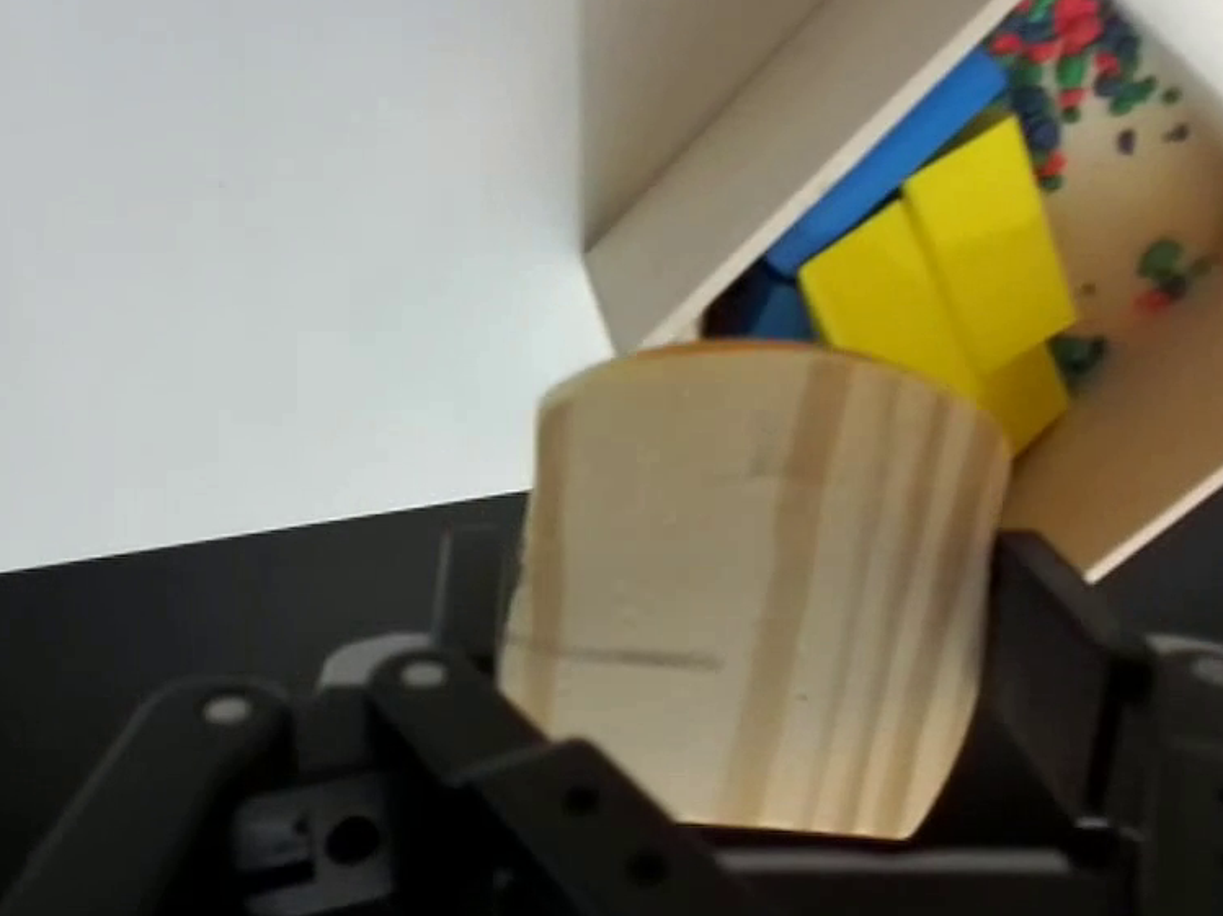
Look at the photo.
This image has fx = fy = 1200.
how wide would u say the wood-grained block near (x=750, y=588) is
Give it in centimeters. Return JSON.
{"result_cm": 6.3}

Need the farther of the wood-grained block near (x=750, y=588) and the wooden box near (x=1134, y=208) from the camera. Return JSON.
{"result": "wooden box"}

